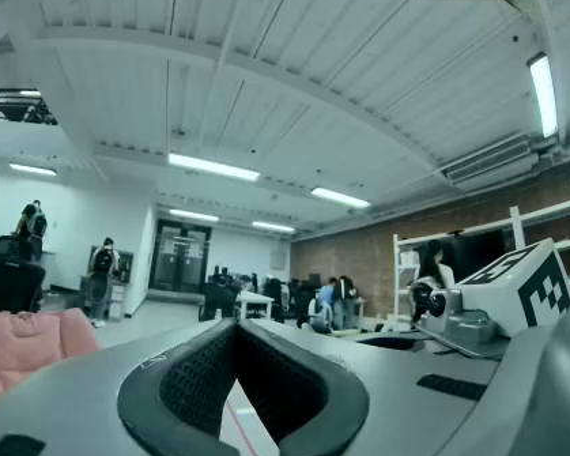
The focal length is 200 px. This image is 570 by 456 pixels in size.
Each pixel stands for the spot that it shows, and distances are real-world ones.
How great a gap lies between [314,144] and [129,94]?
2433 mm

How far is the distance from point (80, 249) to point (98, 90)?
299.2 cm

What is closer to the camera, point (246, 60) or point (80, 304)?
point (246, 60)

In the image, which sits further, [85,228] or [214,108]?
[85,228]

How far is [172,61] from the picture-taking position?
1370mm

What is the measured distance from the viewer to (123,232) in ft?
10.400

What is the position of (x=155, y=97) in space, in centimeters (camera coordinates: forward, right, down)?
(172.9, -136.9, -149.4)

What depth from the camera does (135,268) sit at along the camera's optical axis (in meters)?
3.156

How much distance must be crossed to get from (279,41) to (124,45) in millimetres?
1255

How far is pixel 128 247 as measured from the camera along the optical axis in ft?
10.469

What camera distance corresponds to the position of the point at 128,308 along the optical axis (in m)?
2.970

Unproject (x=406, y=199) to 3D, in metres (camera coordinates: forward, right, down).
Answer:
(4.303, 2.620, -0.582)

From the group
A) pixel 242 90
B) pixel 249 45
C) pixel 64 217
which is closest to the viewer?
pixel 249 45

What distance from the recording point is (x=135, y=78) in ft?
4.623

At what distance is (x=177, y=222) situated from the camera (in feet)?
14.120

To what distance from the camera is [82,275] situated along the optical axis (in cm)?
238.0

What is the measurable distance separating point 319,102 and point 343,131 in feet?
2.615

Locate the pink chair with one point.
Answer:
(17, 349)
